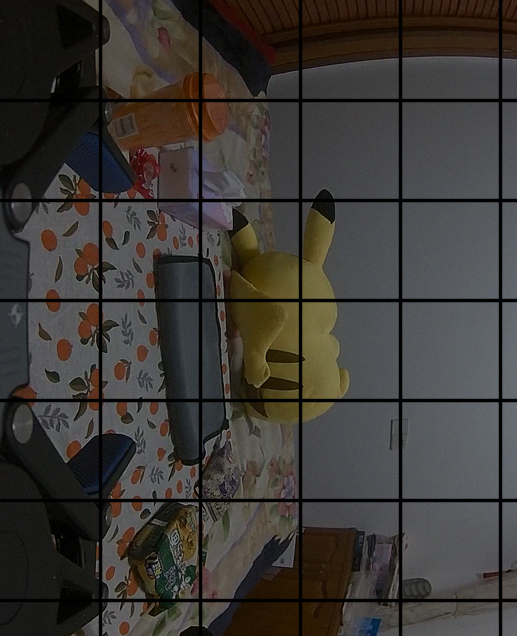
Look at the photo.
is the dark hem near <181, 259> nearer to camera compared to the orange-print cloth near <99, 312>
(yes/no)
no

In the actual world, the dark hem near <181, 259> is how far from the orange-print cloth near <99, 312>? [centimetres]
about 16.4 cm

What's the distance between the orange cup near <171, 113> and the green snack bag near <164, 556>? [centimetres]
about 52.9 cm

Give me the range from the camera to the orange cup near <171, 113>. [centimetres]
about 34.7 cm

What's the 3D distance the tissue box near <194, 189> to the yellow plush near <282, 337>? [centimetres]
about 40.3 cm

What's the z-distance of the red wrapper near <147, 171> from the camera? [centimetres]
about 45.0 cm

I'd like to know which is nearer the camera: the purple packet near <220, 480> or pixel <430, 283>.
the purple packet near <220, 480>

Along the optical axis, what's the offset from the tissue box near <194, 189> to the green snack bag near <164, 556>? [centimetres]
about -9.4 cm

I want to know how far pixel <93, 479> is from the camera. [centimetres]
about 9.7 cm

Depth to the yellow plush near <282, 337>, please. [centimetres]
about 80.3 cm

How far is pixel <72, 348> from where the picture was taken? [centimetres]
about 34.0 cm

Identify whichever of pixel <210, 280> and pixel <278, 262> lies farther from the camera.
pixel <278, 262>

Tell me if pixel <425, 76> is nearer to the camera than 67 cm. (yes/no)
no

